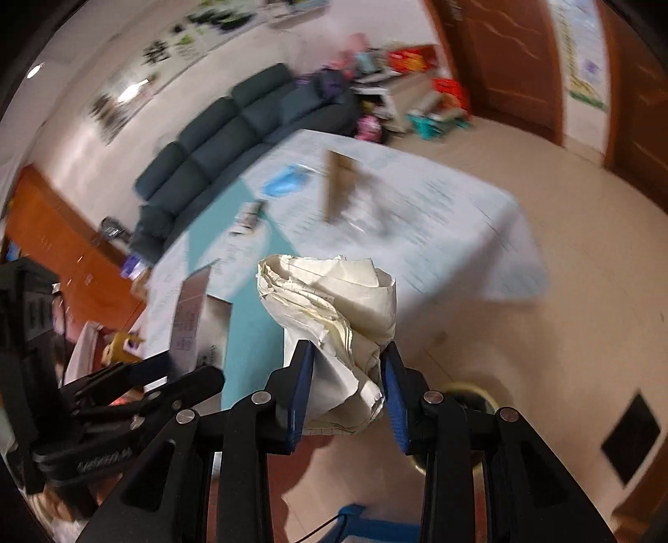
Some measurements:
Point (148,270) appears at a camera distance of 1.79 meters.
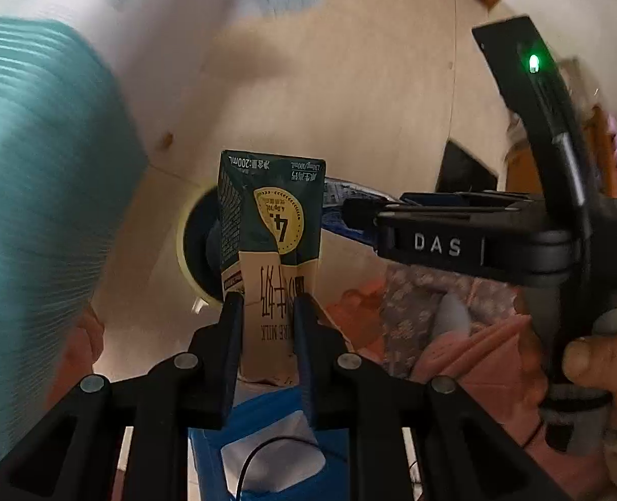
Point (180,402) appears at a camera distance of 0.07 meters.
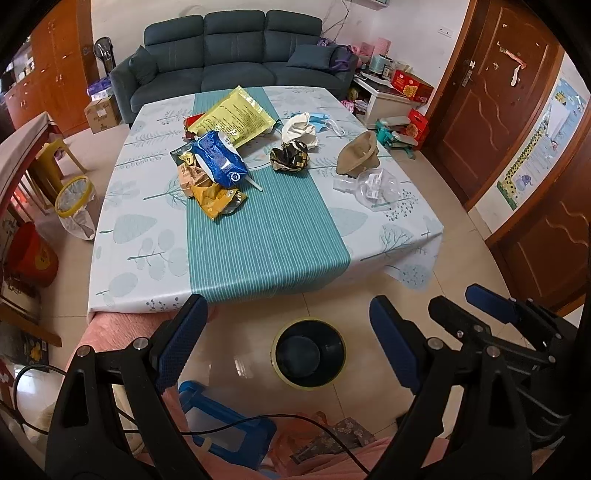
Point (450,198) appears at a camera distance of 1.58 meters.
